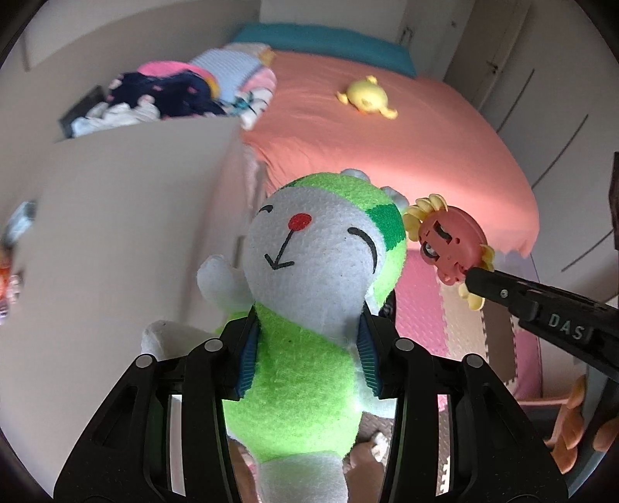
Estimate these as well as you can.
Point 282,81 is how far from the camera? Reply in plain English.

The camera sees point 282,81 at a depth of 0.930 m.

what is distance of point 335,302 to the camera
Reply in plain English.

Point 335,302 lies at roughly 0.095 m from the camera.

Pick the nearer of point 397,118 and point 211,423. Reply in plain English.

Between point 397,118 and point 211,423, the one closer to the camera is point 211,423.

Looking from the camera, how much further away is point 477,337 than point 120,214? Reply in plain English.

Point 477,337 sits deeper in the scene than point 120,214, by 0.724 m.

